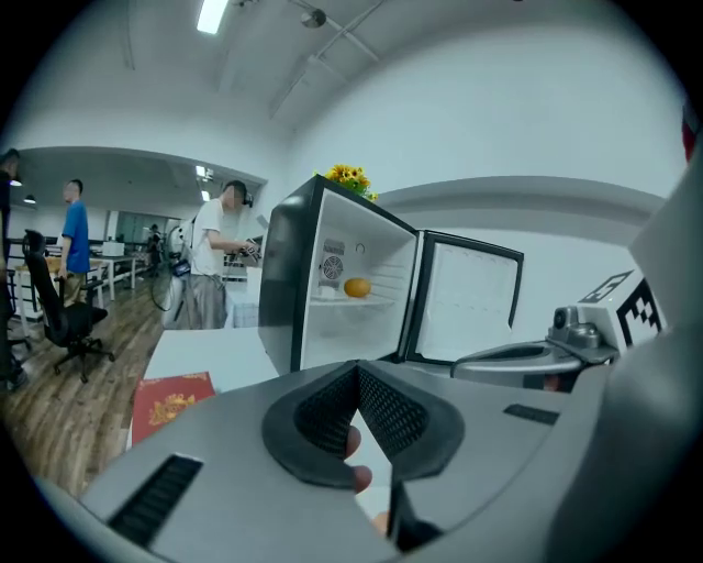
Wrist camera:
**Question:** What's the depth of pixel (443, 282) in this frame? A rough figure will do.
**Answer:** ~52 cm

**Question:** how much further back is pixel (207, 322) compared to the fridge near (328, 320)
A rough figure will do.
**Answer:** ~31 cm

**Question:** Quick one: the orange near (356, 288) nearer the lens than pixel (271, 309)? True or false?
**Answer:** False

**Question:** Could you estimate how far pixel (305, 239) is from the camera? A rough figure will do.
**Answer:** ~30 cm

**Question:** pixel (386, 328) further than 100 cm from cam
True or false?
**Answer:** False

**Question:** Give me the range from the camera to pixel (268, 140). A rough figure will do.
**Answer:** ~183 cm

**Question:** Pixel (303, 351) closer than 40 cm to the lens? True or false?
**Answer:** True

